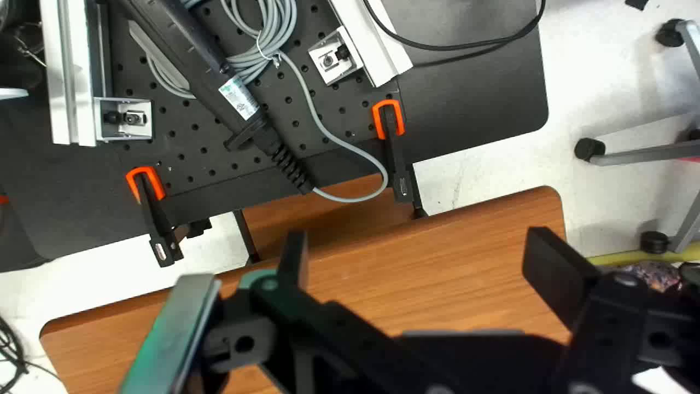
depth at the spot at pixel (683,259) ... 108.2cm
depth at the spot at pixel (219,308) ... 10.9cm
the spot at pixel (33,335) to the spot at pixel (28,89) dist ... 122.6cm
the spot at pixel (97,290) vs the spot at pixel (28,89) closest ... the spot at pixel (28,89)
